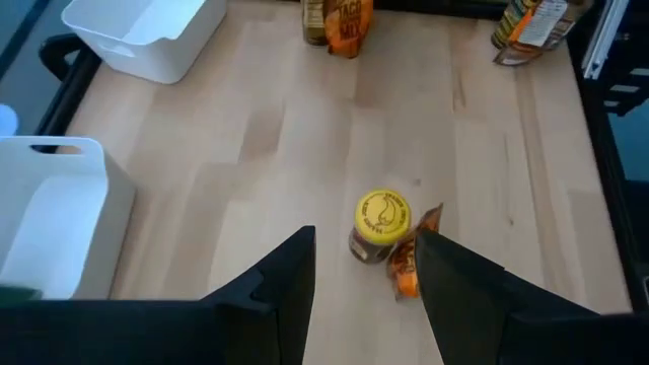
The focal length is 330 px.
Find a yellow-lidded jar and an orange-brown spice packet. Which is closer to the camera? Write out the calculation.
Yellow-lidded jar: at (381, 218), depth ≈ 28.1 cm
Orange-brown spice packet: at (402, 270), depth ≈ 31.7 cm
Depths: 28.1 < 31.7
Closer: yellow-lidded jar
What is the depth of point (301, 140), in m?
0.435
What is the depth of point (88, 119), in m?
0.444
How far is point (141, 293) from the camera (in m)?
0.356
